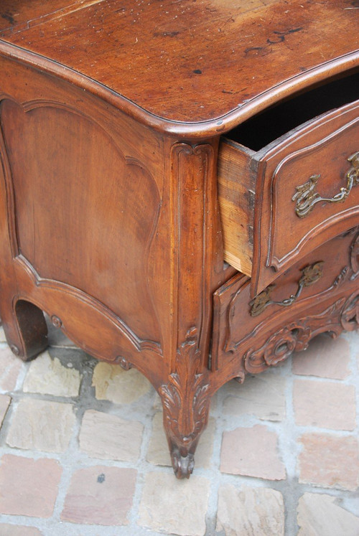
1. If I'm looking through this camera, how far away is the brass drawer handle @ (302, 283), in m? Answer in JSON.
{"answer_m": 2.08}
2. How much distance separates the camera from the carved corner column @ (192, 298), in m? Answer in JSON.
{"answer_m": 1.82}
3. Depth estimate for the paving stone @ (100, 496), please. Measure in m. Answer in JSON.
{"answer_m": 2.10}
4. What's the spatial distance between the carved corner column @ (192, 298) and the paving stone @ (100, 496), in m? Answer in JSON.
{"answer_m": 0.52}
5. How far away from the viewer does the spot at (332, 372) sit, in m? Answer in JSON.
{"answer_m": 2.35}
